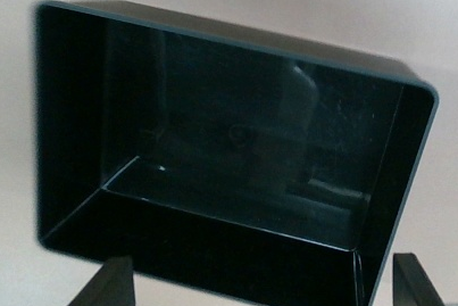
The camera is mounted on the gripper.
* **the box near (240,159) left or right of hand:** left
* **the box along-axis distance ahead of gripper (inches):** 12.1
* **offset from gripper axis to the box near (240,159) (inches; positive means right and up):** -1.7, -1.5
